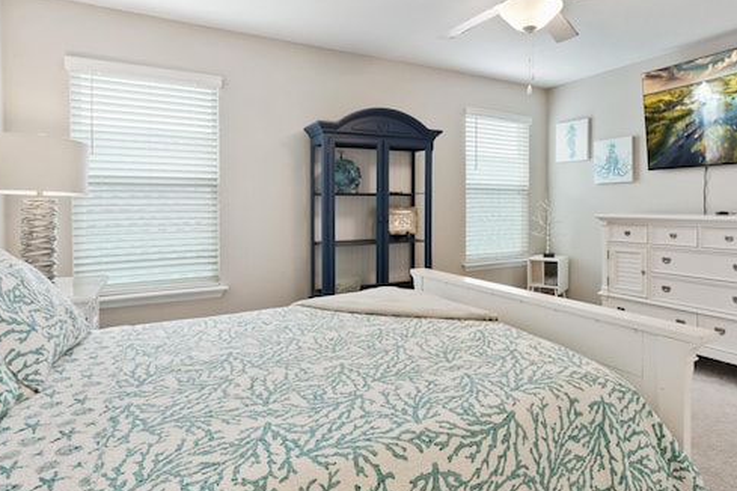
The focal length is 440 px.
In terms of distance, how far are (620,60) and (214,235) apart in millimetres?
3746

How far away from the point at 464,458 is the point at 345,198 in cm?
290

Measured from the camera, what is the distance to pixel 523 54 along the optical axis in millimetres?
3596

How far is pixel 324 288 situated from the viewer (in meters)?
3.39

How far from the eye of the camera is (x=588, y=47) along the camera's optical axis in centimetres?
336

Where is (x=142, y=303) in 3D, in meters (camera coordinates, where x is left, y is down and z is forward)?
(1.53, 0.39, 3.22)

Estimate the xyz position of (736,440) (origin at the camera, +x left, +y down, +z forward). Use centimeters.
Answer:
(-191, 101, 217)

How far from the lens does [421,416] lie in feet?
3.51

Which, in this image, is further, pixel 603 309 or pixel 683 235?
pixel 683 235

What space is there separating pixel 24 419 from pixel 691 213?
4.20 m

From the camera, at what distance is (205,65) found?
3255mm

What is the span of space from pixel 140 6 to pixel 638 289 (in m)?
4.14

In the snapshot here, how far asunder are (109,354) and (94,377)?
0.22 m

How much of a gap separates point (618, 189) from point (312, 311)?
10.9 ft

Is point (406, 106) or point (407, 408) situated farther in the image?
point (406, 106)

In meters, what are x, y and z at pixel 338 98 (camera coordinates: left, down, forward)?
(0.24, -1.25, 3.72)

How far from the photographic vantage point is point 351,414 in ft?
3.60

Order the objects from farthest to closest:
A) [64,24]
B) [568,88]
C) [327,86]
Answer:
[568,88], [327,86], [64,24]

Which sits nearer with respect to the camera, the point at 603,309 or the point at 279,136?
the point at 603,309

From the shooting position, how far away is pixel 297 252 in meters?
3.67

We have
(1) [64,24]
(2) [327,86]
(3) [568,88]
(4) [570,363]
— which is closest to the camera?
(4) [570,363]

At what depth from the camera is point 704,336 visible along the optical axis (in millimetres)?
1238

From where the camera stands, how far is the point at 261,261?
3557 millimetres
